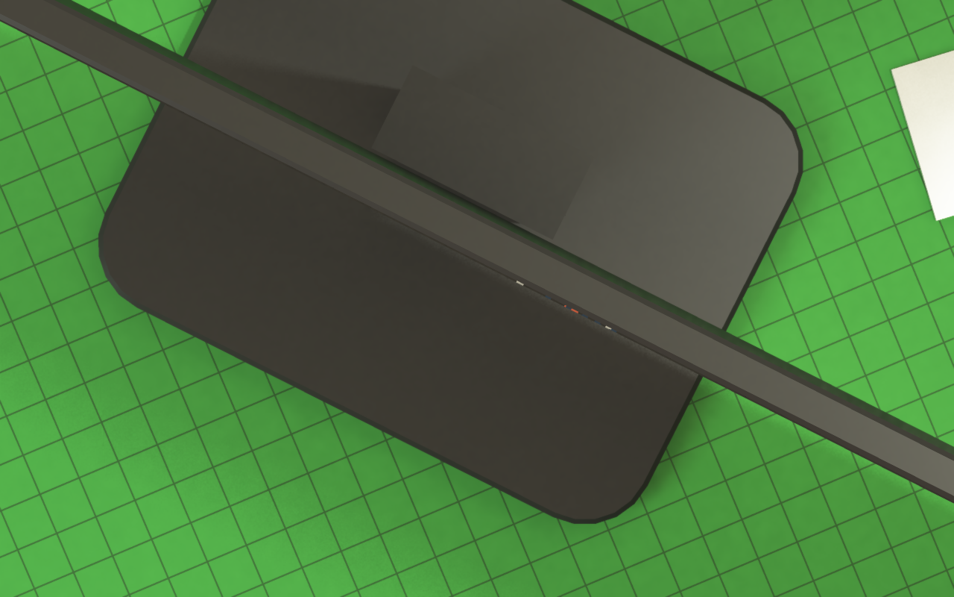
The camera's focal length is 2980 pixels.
<question>For this image, determine the depth of the spot at pixel (x=306, y=573). Answer in cm. Round it.</question>
<answer>109</answer>
<question>For this image, determine the depth of the spot at pixel (x=544, y=444). Answer in cm. Round it.</question>
<answer>108</answer>
<question>For this image, determine the depth of the spot at pixel (x=395, y=27). Answer in cm. Round it.</question>
<answer>107</answer>
<question>For this image, determine the depth of the spot at pixel (x=640, y=446). Answer in cm. Round it.</question>
<answer>108</answer>
<question>For this image, determine the depth of the spot at pixel (x=849, y=363). Answer in cm. Round it.</question>
<answer>109</answer>
<question>For this image, determine the depth of the spot at pixel (x=586, y=22). Answer in cm. Round it.</question>
<answer>107</answer>
